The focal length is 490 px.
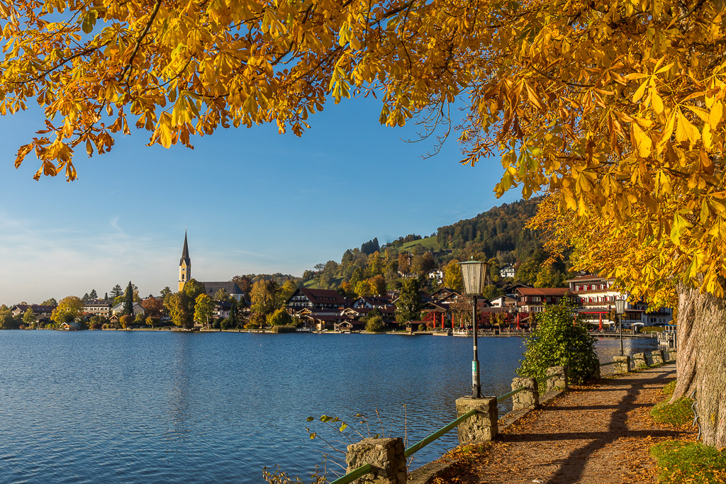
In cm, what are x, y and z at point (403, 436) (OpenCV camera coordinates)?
(143, 694, 1748)

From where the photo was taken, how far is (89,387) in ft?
105

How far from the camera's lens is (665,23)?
4.36 m

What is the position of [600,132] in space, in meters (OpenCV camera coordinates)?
(2.16, -1.00, 4.45)

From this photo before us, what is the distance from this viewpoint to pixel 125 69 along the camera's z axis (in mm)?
3602

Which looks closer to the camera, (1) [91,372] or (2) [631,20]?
(2) [631,20]

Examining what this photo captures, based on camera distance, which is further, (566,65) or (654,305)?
(654,305)

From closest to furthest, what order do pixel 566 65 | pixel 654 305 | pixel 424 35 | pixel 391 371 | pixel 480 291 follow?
1. pixel 566 65
2. pixel 424 35
3. pixel 480 291
4. pixel 654 305
5. pixel 391 371

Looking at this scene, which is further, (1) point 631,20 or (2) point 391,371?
(2) point 391,371

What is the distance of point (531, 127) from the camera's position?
542 cm

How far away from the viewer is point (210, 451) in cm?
1703

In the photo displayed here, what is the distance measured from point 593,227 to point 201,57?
11.1 meters

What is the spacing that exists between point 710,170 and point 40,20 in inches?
235

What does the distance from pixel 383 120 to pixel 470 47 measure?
1.62 meters

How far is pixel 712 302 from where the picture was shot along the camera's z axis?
336 inches

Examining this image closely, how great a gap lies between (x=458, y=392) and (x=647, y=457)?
60.6 feet

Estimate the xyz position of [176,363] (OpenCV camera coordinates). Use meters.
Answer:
(-18.21, 11.82, 47.69)

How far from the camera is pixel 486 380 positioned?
30.8 metres

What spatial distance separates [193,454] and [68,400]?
1512 cm

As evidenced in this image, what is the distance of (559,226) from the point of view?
16.0 metres

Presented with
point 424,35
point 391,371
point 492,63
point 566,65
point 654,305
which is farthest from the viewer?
point 391,371

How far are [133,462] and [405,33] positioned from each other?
653 inches

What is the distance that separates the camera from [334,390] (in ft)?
96.2
